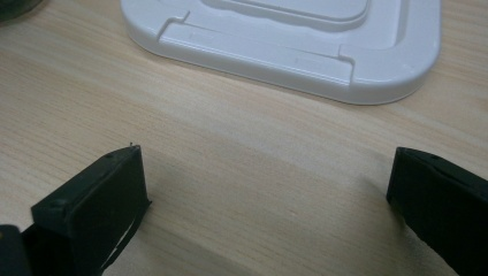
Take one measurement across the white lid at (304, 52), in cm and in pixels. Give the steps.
Real span ≈ 13.9 cm
Edges: (151, 52), (439, 52)
Span in the image = 439 − 151 = 288 px
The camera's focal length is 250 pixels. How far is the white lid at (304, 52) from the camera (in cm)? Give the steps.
Depth = focal length × real span ÷ span in the image = 250 × 13.9 ÷ 288 = 12.1 cm
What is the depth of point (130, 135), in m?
0.11
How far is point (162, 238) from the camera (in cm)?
9.0
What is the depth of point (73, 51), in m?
0.13
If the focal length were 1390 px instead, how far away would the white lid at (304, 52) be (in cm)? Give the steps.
Depth = focal length × real span ÷ span in the image = 1390 × 13.9 ÷ 288 = 67.1 cm
